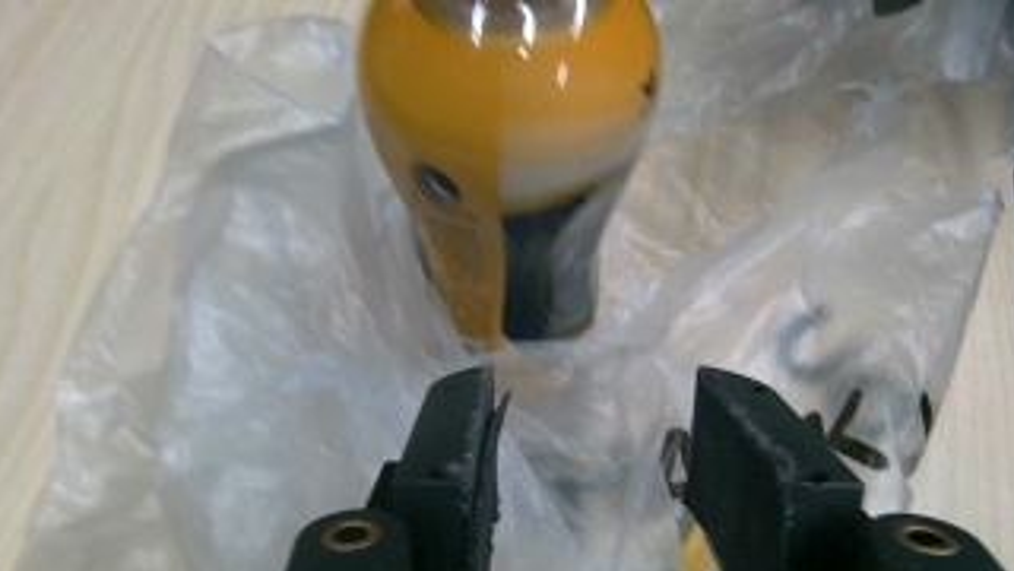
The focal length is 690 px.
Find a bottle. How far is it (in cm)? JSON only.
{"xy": [505, 84], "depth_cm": 11.4}
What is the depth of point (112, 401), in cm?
22.8
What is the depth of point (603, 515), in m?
0.178
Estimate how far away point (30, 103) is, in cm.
27.7
